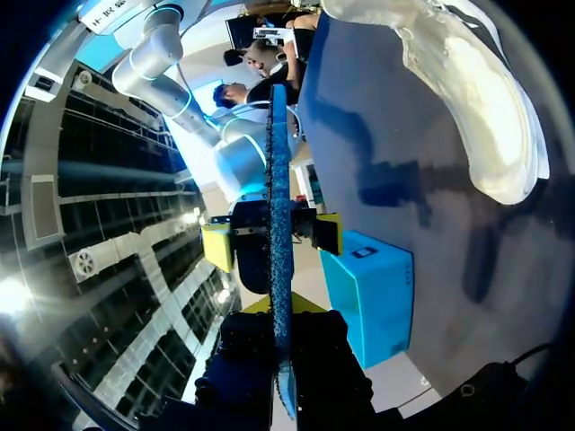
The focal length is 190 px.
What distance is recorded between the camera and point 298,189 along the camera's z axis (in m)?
2.16

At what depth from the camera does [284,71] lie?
3.526 feet

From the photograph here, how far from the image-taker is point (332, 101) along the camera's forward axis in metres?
0.48

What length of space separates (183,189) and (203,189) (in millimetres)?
4309

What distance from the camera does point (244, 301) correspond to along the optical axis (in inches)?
103.51

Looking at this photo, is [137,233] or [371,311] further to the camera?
[137,233]

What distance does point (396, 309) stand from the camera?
0.34 metres

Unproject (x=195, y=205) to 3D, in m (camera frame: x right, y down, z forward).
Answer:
(-3.150, -0.519, 6.107)

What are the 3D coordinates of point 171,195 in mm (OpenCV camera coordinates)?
(-3520, -761, 5060)

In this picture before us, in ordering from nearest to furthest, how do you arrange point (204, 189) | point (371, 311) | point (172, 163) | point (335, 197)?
point (371, 311)
point (335, 197)
point (204, 189)
point (172, 163)

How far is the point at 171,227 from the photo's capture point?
15.859ft

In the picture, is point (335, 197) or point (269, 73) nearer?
point (335, 197)

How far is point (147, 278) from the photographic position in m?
3.55

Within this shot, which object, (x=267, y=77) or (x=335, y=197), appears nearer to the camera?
(x=335, y=197)

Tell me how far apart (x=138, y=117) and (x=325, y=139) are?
6117mm

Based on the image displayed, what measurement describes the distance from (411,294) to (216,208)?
7.667ft

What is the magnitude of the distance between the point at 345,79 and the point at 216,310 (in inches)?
274.76

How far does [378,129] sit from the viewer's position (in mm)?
329

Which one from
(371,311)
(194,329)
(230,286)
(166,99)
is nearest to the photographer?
(371,311)

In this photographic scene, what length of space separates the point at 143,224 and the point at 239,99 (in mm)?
4289

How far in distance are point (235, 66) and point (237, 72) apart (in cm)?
8.3

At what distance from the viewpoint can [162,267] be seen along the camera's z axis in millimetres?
4132

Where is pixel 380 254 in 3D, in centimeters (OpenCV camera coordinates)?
(21.2, 7.7, 38.4)
